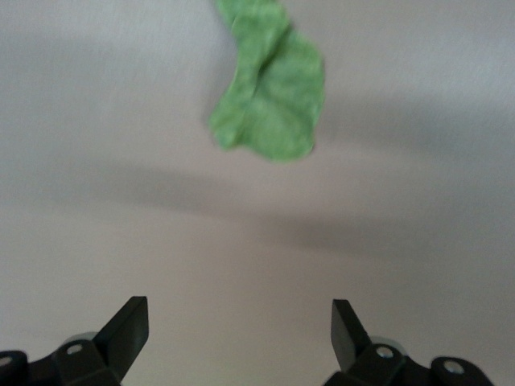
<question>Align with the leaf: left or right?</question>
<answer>right</answer>
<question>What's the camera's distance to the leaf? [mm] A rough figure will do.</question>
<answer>222</answer>
